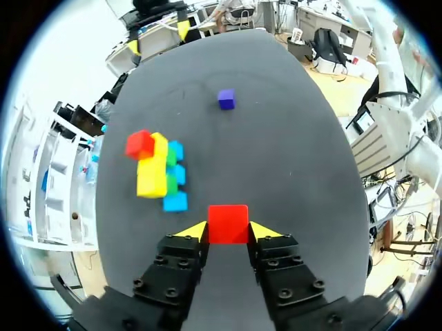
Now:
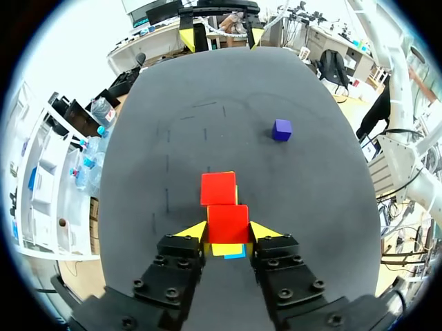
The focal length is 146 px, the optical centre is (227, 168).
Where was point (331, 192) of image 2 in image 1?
[282, 153]
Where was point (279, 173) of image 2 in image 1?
[221, 138]
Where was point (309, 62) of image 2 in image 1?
[303, 42]
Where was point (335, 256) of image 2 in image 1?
[292, 230]
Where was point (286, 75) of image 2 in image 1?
[249, 52]
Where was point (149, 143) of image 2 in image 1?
[130, 129]
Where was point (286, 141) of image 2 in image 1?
[232, 109]
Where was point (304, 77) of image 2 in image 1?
[269, 50]
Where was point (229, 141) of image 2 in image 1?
[183, 117]
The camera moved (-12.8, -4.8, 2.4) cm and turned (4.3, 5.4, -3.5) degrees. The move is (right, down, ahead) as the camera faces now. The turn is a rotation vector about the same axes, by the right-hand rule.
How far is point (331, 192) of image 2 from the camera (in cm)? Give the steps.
Match in image 1: (282, 153)
Lens distortion: too large to triangulate
Depth: about 22.9 cm
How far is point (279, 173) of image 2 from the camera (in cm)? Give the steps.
Match in image 1: (221, 138)
Lens distortion: small
Without the rotation = (221, 138) rotated by (-4.3, -5.4, 3.5) degrees = (209, 148)
Parallax in x = 209 - 279 = -70 px
Pixels from centre = 209 - 227 = -18 px
Depth = (focal length * move right - pixels from centre * move ahead) / parallax = (146 * (-12.8) - (-18) * 2.4) / (-70) = (-1868.8 - (-43.2)) / (-70) = -1825.6 / (-70) = 26.1 cm
